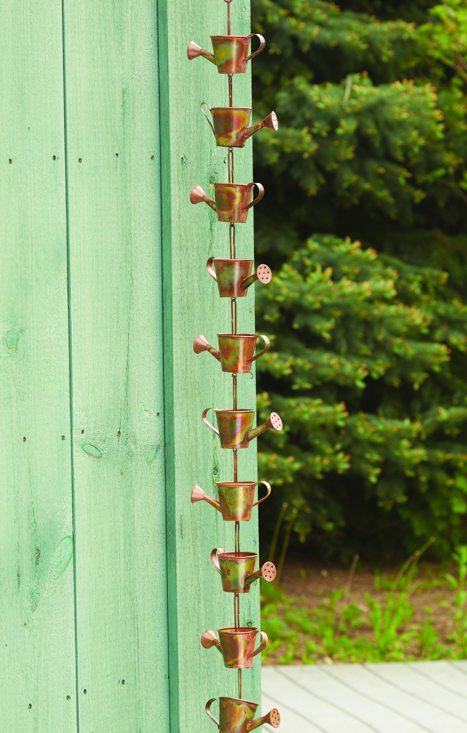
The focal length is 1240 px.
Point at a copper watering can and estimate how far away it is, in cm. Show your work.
Location: (228, 52)
Edge pixels: (186, 55), (262, 50)
Apparent size = √((262 − 186)² + (55 − 50)²) = 76 px
True size ≈ 13.5 cm
Distance = focal length × true size / apparent size = 1240 × 13.5 / 76 = 220.3 cm
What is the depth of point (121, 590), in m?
2.32
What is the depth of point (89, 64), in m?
2.29
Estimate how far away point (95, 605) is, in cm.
229.0
